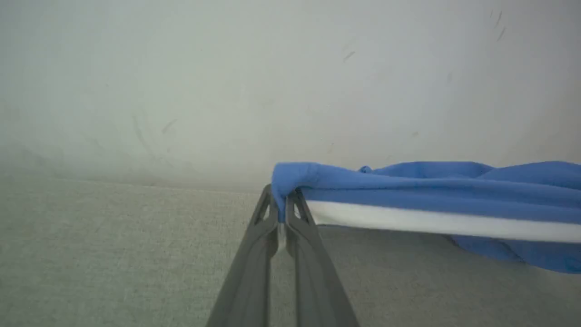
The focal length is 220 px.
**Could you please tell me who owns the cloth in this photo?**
Can't tell from the photo.

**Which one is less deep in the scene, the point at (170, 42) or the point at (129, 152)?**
the point at (170, 42)

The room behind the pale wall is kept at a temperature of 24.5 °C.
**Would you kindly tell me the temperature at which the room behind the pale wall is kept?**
It is kept at 24.5 °C.

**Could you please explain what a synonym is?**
A synonym is a word that means the same, or nearly the same, as another word.

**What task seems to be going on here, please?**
Handling or folding a cloth item.

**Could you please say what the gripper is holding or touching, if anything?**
The gripper is holding the end of a blue and white piece of cloth.

